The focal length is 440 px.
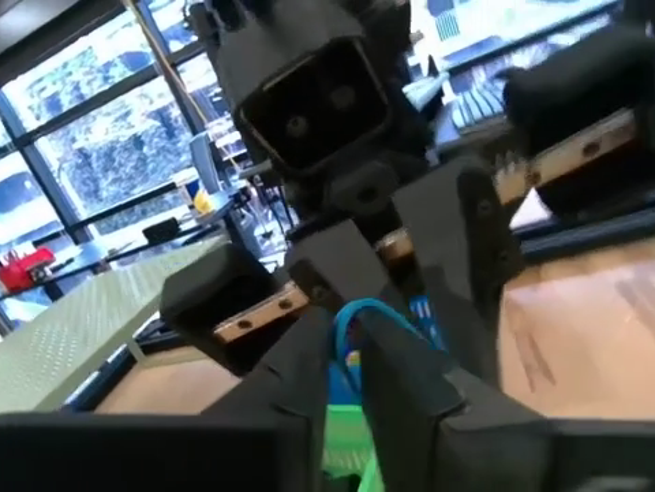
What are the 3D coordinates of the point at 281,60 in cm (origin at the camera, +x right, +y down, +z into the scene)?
(-1.5, -6.1, 14.6)

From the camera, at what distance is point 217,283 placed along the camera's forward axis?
0.17m

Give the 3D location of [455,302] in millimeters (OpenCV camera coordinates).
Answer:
(37, 17, 132)

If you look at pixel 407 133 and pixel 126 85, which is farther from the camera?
pixel 126 85

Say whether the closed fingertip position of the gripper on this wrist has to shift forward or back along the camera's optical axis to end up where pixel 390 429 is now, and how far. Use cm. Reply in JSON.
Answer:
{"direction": "back", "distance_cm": 3.2}

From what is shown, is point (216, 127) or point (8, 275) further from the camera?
point (216, 127)

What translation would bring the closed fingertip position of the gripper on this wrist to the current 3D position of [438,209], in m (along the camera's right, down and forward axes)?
(0.032, -0.032, 0.035)

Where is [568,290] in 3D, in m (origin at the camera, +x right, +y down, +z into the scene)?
(0.234, 0.043, 0.443)

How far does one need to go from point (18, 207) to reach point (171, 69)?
6.184 feet

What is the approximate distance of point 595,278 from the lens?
44.7 cm

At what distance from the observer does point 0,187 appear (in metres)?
3.63

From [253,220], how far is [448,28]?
1758mm

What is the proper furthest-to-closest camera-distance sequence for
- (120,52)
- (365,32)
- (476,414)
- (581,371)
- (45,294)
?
(120,52) > (45,294) > (581,371) > (365,32) > (476,414)

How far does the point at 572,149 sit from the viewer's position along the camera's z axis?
157 millimetres

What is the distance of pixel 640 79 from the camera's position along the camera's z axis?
0.15 metres

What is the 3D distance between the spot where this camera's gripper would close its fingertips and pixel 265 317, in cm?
7.2

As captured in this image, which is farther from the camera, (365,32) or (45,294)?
(45,294)

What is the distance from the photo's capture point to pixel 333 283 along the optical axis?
0.513 ft

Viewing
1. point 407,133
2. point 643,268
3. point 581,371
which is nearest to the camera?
point 407,133

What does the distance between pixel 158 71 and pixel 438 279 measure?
140.18 inches

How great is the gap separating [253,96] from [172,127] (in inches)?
137.50

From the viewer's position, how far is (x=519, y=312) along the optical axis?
440 millimetres

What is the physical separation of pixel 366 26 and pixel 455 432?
0.437 feet

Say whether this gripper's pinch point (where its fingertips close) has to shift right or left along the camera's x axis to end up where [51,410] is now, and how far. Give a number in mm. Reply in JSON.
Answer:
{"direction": "left", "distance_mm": 189}

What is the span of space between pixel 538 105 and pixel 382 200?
0.06m

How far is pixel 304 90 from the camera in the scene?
150mm

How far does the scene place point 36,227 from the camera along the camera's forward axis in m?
3.69
